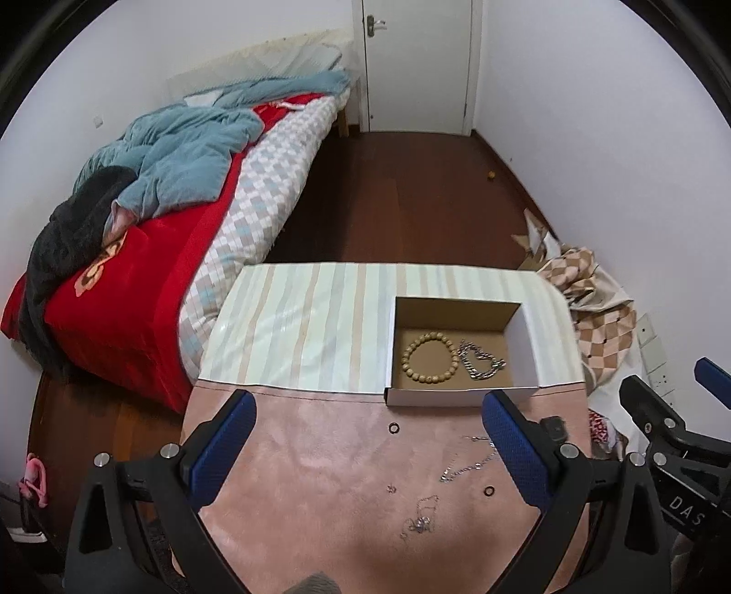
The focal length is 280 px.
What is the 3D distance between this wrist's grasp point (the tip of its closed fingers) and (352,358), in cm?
24.4

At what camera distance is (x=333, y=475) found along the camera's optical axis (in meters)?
0.28

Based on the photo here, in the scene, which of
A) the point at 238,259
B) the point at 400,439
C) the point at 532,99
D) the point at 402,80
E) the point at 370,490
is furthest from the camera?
the point at 402,80

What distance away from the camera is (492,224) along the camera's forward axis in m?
1.22

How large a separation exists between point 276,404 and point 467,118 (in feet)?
7.92

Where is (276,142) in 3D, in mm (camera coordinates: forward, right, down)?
(758, -294, -545)

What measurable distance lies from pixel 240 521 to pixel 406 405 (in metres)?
0.26

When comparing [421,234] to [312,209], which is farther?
[312,209]

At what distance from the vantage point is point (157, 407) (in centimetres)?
72.6

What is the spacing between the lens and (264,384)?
0.35 m

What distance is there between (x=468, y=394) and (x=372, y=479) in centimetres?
14.6

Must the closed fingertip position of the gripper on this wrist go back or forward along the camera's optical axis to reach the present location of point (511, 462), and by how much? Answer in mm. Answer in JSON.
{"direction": "back", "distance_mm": 51}

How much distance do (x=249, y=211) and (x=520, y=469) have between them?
0.64 metres

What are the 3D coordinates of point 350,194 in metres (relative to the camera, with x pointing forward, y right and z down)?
(1.371, -0.087, -0.602)

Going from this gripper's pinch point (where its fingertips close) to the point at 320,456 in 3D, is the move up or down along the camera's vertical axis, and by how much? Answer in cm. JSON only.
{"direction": "down", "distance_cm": 13.9}

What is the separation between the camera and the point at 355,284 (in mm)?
444

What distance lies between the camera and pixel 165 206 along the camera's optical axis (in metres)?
0.53

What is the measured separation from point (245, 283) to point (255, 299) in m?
0.05

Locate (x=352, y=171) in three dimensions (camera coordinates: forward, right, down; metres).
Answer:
(1.526, -0.086, -0.829)

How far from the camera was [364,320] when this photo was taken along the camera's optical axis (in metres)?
0.41

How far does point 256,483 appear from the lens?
274mm

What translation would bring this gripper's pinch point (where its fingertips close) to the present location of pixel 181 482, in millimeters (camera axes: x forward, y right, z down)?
(-76, -52, 14)

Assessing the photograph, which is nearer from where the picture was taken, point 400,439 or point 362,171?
point 400,439

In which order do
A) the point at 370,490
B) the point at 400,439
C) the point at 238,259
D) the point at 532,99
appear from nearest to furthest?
the point at 370,490, the point at 400,439, the point at 238,259, the point at 532,99

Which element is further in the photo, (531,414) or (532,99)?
(532,99)

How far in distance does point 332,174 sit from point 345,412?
1.51 metres

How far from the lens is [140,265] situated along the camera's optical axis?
0.42m
